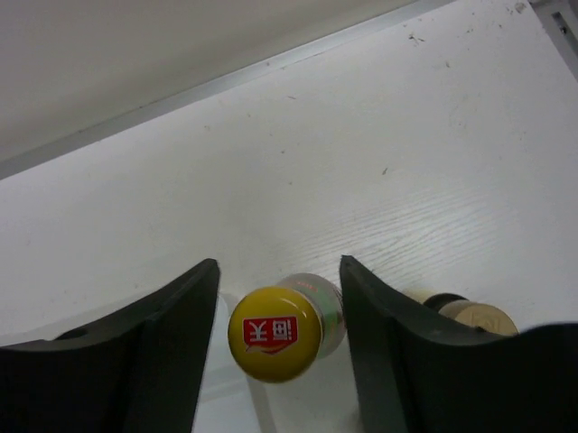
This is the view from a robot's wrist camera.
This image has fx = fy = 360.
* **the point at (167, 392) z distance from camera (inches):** 3
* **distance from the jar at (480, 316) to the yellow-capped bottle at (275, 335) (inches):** 3
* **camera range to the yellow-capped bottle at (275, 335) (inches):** 5
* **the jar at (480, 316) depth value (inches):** 6
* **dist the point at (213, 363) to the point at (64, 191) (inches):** 9
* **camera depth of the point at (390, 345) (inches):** 3
